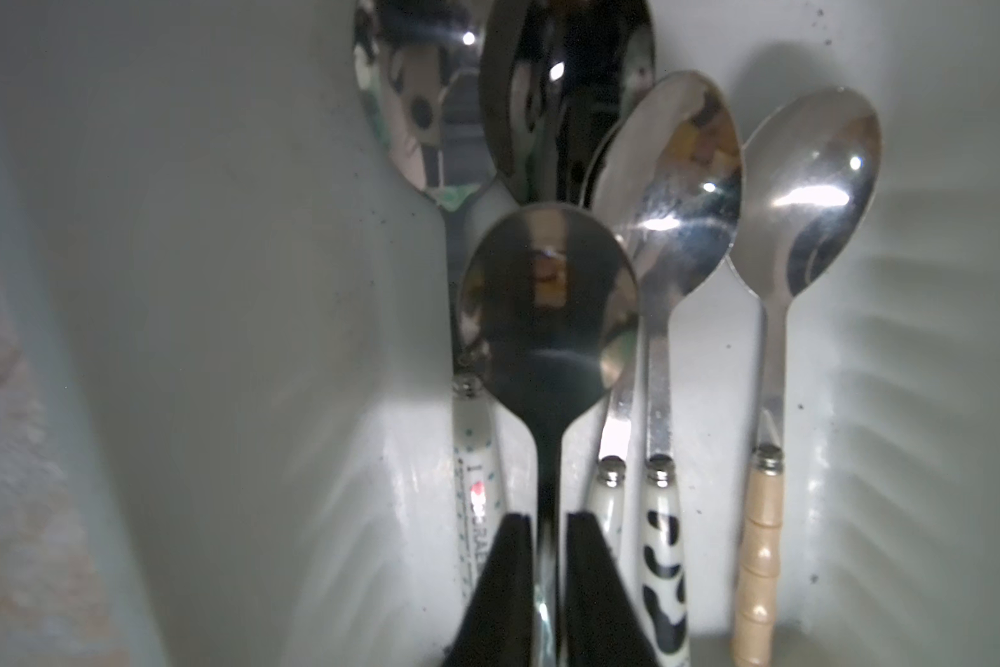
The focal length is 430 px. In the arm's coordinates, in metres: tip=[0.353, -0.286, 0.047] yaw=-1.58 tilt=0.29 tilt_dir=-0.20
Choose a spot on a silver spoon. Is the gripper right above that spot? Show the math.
Silver spoon: at (816, 146)
Where the gripper would land: (548, 533)
Error right in the picture ≈ 0.062 m
Error up in the picture ≈ 0.080 m
Picture right, in the arm's axes = (cos(yaw), sin(yaw)) = (cos(-1.58), sin(-1.58)) = (-0.009, -1.000)
Picture up, in the arm's axes = (-sin(yaw), cos(yaw)) = (1.000, -0.009)
Move = error right * picture right + error up * picture up = 0.062 * (-0.009, -1.000) + 0.080 * (1.000, -0.009) = (0.079, -0.063) m
Target = tip + move = (0.353, -0.286) + (0.079, -0.063) = (0.432, -0.349) m
Distance to move = sqrt(0.079^2 + (-0.063)^2) = 0.101 m
Lined up (within 0.02 m)? 0.101 >= 0.02, so no
